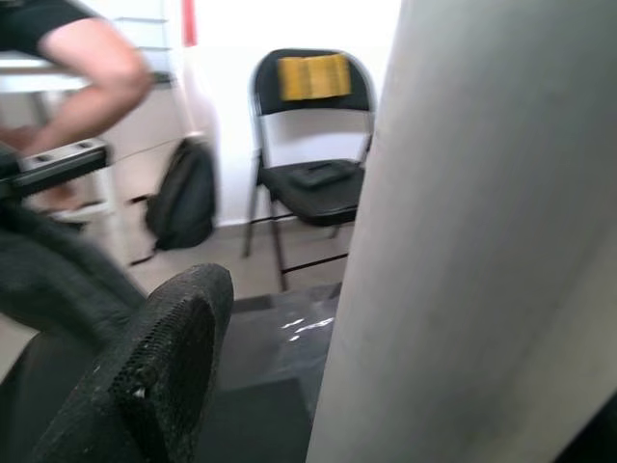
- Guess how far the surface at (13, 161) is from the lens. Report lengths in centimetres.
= 14.3
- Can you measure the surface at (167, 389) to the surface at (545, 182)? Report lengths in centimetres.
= 6.0
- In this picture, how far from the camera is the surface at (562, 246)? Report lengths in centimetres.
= 4.9
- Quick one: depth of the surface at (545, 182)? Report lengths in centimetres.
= 4.6
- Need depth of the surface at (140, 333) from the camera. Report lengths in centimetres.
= 6.5
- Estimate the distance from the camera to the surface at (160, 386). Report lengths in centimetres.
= 6.0
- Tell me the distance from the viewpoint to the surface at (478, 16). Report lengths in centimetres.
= 4.1
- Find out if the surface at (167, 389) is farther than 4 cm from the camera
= yes
